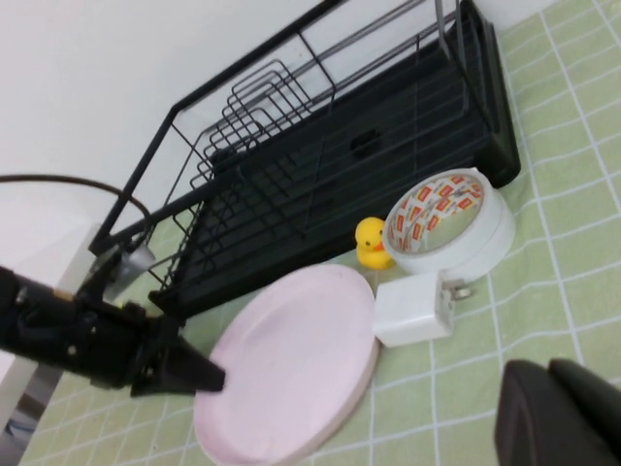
Prompt: Determine the bigger item in real life: the white tape roll or the white charger block at (414, 306).
[a] the white charger block
[b] the white tape roll
Response: b

Prompt: Measured against the rack at (305, 135), does the white charger block at (414, 306) sit left or right in the frame?
[a] right
[b] left
Response: a

Prompt: Given that the rack at (305, 135) won't move, must the white tape roll go left or right to reach it?
[a] right
[b] left
Response: b

Prompt: Relative to the white tape roll, is the rack at (305, 135) up or down in the image?
[a] up
[b] down
Response: a

